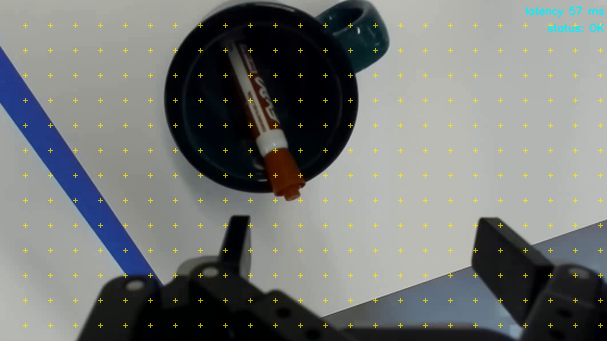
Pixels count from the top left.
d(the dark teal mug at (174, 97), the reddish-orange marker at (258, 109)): 4.9 cm.
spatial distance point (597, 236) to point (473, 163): 17.7 cm.
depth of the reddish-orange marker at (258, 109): 23.8 cm.
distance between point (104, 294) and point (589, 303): 11.5 cm.
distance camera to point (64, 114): 29.2 cm.
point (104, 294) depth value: 10.1 cm.
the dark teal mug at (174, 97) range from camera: 20.8 cm.
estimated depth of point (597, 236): 43.3 cm.
